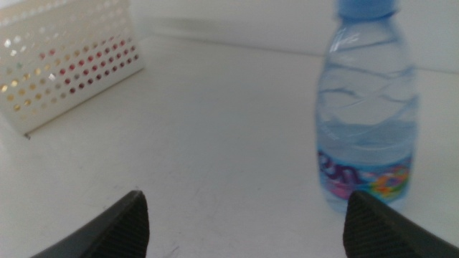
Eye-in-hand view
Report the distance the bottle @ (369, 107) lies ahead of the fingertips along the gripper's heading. Something like 86 millimetres.
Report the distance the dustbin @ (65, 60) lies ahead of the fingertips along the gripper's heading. Something like 363 millimetres.
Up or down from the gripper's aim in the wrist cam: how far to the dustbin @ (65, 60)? Roughly 6 millimetres up.
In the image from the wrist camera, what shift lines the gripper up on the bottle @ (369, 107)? That's 77 millimetres to the right and 18 millimetres up.
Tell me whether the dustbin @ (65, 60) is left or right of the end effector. The dustbin @ (65, 60)? left.
